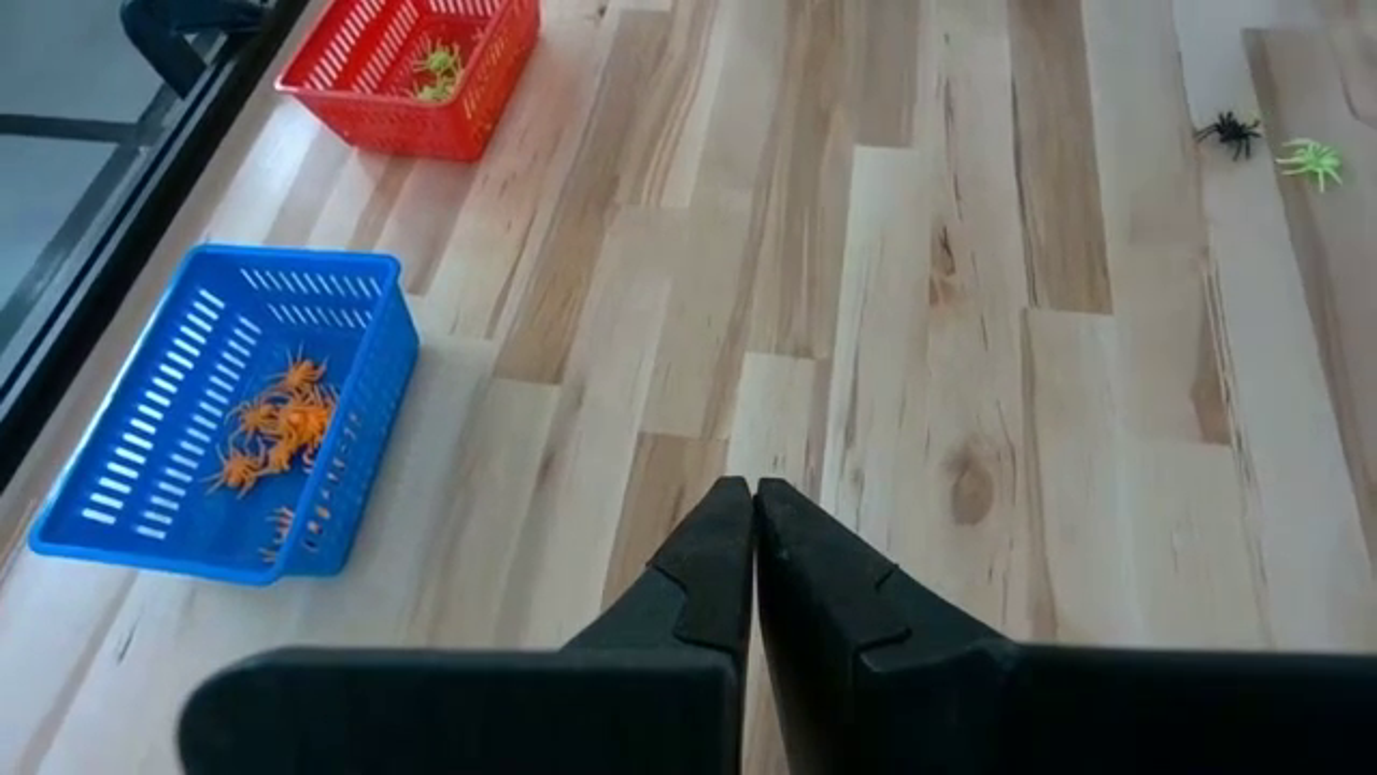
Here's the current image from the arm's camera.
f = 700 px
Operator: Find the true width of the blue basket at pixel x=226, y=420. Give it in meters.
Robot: ~0.118 meters.
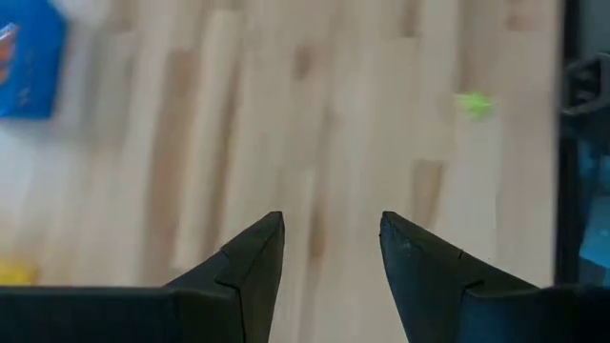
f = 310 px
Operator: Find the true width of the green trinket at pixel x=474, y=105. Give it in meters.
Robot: ~0.032 meters.
